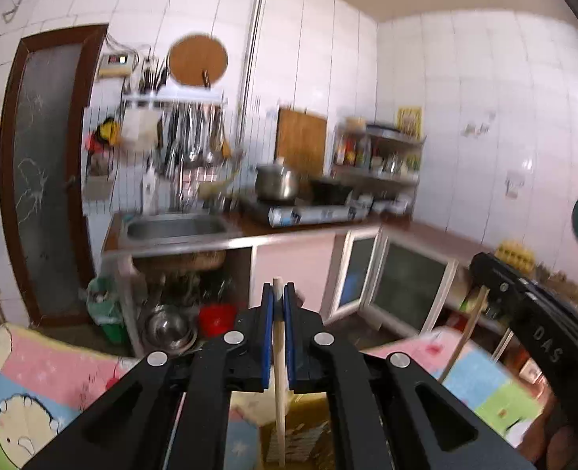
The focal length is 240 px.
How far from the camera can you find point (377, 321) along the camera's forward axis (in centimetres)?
158.4

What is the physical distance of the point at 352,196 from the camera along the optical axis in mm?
2073

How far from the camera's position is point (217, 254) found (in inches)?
40.48

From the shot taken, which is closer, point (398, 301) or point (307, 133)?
point (398, 301)

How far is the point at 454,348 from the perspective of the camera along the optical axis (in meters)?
0.396

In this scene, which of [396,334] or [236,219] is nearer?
[236,219]

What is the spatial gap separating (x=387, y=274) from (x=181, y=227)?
128.5 cm

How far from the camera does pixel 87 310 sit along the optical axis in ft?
3.712

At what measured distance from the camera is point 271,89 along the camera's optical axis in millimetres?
1420

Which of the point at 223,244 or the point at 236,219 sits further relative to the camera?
the point at 236,219

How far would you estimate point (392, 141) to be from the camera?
5.974 ft

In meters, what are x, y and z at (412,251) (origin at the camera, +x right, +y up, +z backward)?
(0.751, -0.100, -1.354)

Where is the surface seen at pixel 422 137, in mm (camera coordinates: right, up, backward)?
(1120, 798, -1709)

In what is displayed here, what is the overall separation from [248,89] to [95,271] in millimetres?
1461

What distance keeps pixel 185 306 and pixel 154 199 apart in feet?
2.021

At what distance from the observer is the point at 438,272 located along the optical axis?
121.1 centimetres

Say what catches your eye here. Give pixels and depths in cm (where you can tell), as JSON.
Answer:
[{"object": "yellow slotted utensil basket", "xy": [297, 438], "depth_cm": 17.6}, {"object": "pot", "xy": [278, 182], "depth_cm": 121.7}, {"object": "pastel cartoon-print cloth", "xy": [32, 378]}, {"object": "pale wooden chopstick", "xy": [279, 378]}, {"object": "dark door", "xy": [44, 168]}, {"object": "steel sink", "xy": [175, 228], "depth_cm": 101.3}]

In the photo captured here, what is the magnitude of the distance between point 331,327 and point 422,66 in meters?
2.262
